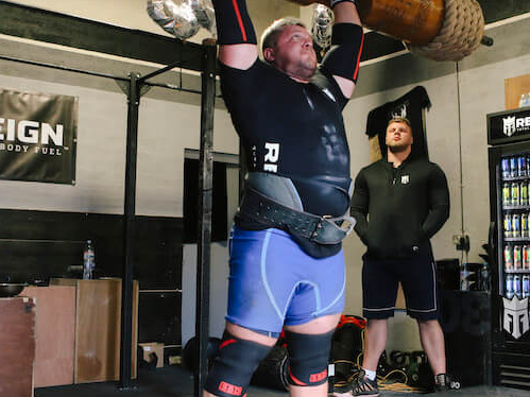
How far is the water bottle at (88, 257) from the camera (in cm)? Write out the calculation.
Endpoints: (88, 240), (88, 279)
Actual size ≈ 32.0 cm
Size in pixels = 279 − 240 = 39 px
Focal length ≈ 710 px
Distance = focal length × actual size / size in pixels = 710 × 32.0 / 39 = 582.6 cm
